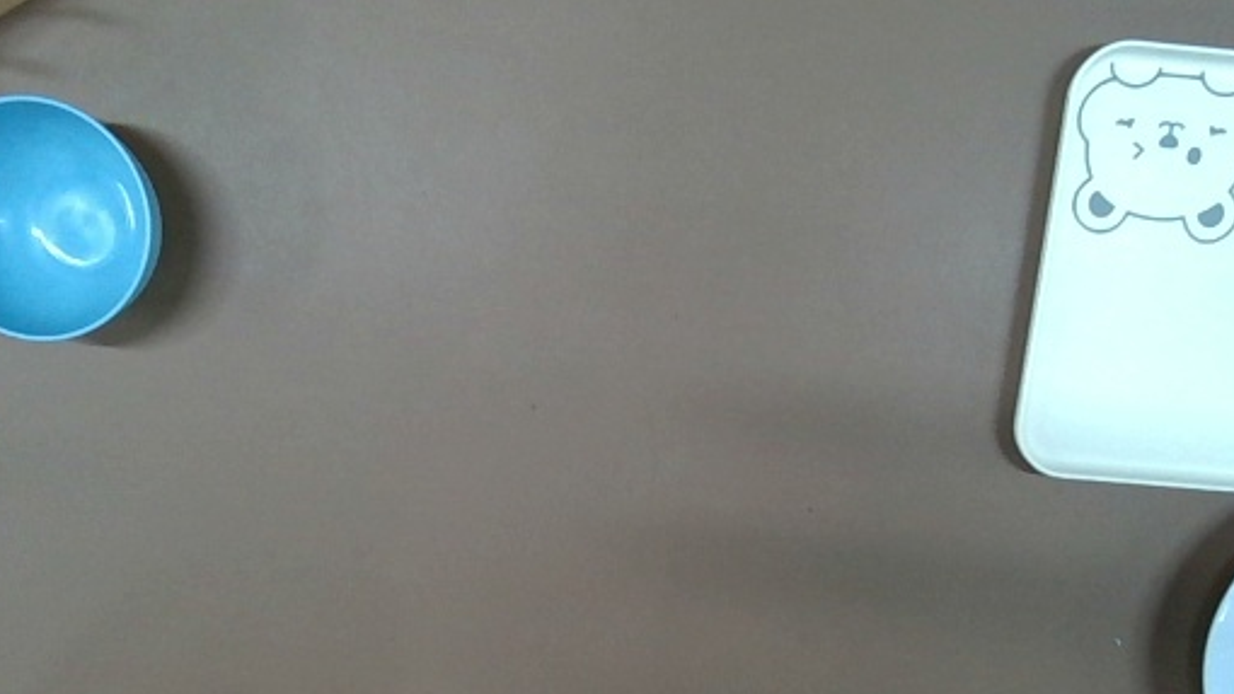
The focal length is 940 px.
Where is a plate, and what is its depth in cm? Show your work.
Pixel: (1198, 308)
Edge pixels: (1185, 485), (1222, 49)
Size in pixels = √((1222 − 1185)² + (485 − 49)²) = 438 px
True size ≈ 26.9 cm
Depth = focal length × true size ÷ size in pixels = 940 × 26.9 ÷ 438 = 57.7 cm
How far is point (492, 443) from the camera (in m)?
0.599
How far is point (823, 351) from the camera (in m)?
0.592
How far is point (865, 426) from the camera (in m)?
0.600
